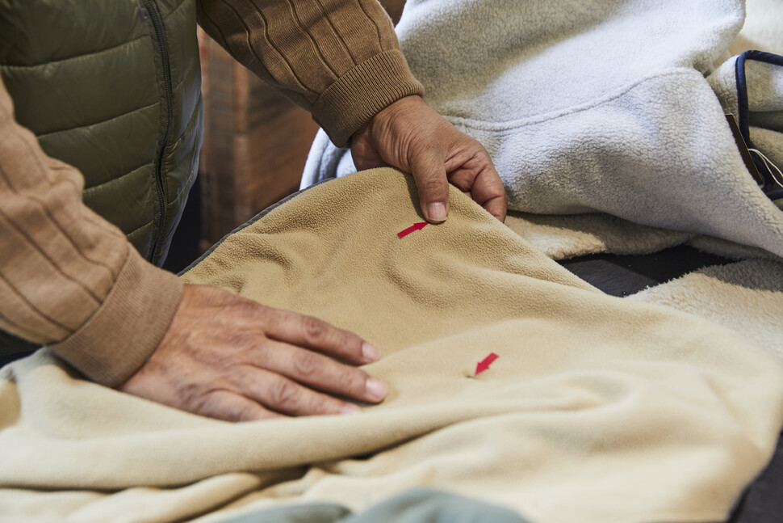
**Question:** Measure the straight-line distance from the spot at pixel (417, 314) to the ribbed cuff at (125, 323). Answer in a sentence.
**Answer:** Measured point to point, the spot at pixel (417, 314) and the ribbed cuff at (125, 323) are 8.8 inches apart.

**Question:** I'm wondering how far the spot at pixel (193, 340) is from the spot at pixel (460, 234). Answer in a sentence.
**Answer:** In the real scene, the spot at pixel (460, 234) and the spot at pixel (193, 340) are separated by 9.7 inches, point to point.

**Question:** Tell me which of the ribbed cuff at (125, 323) and the spot at pixel (460, 234) is more distant from the lens. Answer in a sentence.
**Answer:** Of the ribbed cuff at (125, 323) and the spot at pixel (460, 234), the more remote from the camera is the spot at pixel (460, 234).

